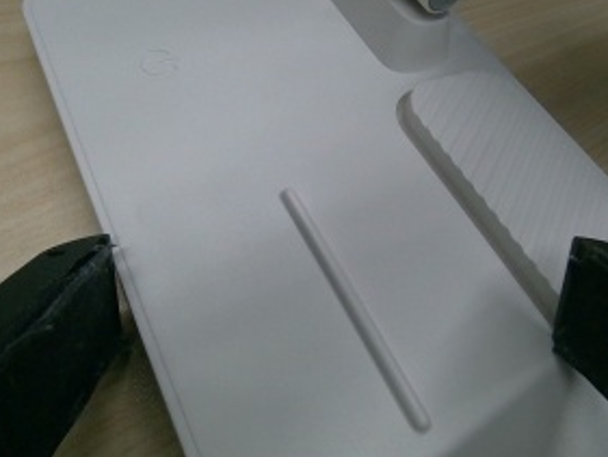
Estimate depth: point (431, 115).
About 0.124 m.
Where along the depth axis is point (524, 436), counting from the camera?
About 0.081 m.
How far are point (301, 48) and point (520, 304) from each other?
About 0.082 m.
I'm trying to figure out if point (520, 304) or point (301, 48) is closer to the camera. Which?
Point (520, 304).
Say which is more distant from the camera: point (537, 120) or point (143, 440).
Point (537, 120).
Checking: how far is point (167, 241) from my camera right now?
About 0.088 m.
